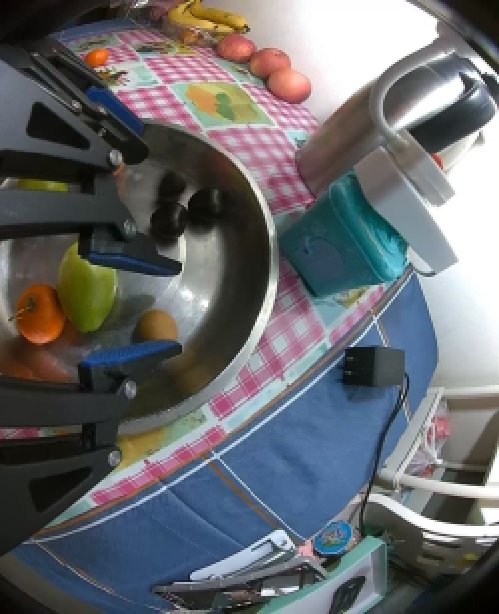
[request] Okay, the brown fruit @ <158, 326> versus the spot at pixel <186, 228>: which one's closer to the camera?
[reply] brown fruit @ <158, 326>
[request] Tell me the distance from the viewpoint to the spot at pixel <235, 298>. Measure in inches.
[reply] 6.4
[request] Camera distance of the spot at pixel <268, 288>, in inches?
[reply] 6.0
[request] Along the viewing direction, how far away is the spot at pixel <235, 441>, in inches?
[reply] 6.3
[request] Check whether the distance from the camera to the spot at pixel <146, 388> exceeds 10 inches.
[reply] No
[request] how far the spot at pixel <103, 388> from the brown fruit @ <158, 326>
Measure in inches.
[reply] 2.9
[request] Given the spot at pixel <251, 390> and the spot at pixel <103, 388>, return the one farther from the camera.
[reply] spot at pixel <251, 390>
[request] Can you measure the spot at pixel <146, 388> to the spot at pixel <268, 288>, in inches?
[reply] 4.0
